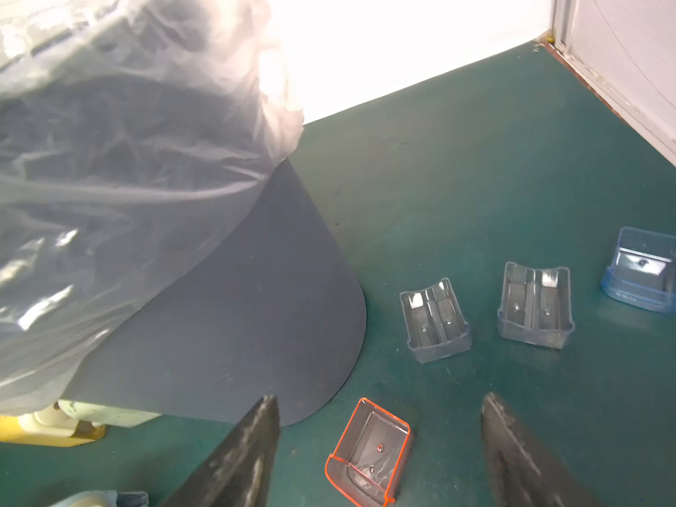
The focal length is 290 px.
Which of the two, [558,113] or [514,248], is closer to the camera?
[514,248]

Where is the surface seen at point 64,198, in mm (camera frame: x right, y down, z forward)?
(-82, -16, 101)

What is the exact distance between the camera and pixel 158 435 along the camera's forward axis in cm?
36.3

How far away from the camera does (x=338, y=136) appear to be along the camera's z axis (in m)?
0.574

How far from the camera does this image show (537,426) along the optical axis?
0.216 metres

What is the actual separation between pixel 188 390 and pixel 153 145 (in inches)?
5.67

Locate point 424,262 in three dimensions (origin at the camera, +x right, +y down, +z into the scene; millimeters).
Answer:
(108, 11, 342)

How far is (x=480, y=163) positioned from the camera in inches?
15.42

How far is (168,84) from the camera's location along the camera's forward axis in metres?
0.110

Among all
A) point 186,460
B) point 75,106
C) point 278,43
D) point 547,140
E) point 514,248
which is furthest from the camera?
point 547,140

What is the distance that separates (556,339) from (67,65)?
1.054 ft

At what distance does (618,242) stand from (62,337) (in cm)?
39.0

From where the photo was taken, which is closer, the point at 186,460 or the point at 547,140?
the point at 186,460

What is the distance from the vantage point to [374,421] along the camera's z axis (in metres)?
0.269

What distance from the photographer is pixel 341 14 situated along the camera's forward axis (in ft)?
1.716

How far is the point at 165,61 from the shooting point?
108 mm

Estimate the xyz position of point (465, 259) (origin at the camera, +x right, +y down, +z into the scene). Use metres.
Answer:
(0.150, 0.007, 0.321)

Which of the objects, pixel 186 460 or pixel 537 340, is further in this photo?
pixel 186 460

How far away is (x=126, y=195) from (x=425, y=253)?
0.984ft

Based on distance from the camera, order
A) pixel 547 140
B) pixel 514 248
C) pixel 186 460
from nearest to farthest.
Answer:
pixel 514 248, pixel 186 460, pixel 547 140

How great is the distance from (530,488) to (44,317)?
150 mm

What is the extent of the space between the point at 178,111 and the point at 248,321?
0.112m

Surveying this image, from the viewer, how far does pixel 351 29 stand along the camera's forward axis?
538mm
